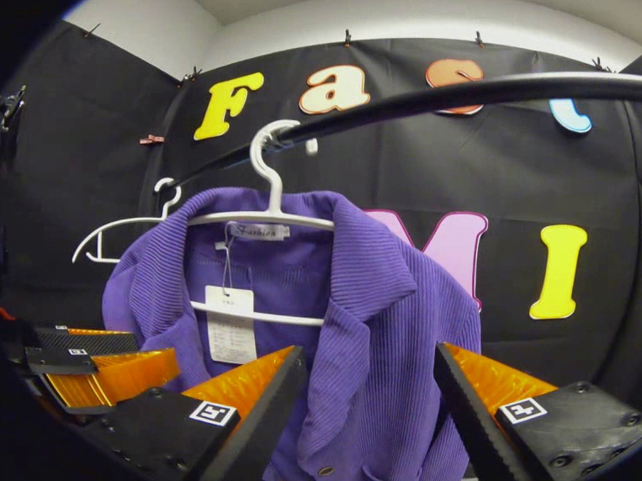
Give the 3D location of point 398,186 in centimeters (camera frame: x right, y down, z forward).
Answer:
(19.4, -15.6, 64.6)

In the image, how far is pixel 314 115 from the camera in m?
0.738

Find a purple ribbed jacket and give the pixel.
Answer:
(374, 335)

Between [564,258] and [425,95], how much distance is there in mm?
682

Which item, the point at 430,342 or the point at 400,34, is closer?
the point at 430,342

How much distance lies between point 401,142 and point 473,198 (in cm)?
25.5

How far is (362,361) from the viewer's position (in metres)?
0.169

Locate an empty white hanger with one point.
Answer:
(117,231)

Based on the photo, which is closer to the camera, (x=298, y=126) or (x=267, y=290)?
(x=298, y=126)

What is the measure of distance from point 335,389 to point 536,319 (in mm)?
629

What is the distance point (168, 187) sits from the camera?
0.461m

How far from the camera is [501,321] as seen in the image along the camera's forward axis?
20.64 inches

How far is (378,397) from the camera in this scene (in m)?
0.189

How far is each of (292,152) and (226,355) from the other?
0.672 meters

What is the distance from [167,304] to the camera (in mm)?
194

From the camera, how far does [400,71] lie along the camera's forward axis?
661mm

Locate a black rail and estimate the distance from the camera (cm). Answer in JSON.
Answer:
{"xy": [501, 93], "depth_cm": 9.4}

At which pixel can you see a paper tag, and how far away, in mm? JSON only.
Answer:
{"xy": [228, 325], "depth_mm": 232}

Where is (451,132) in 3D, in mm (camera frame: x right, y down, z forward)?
(341, -330, 605)

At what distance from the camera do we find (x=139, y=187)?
881mm

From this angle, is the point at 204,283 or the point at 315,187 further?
the point at 315,187
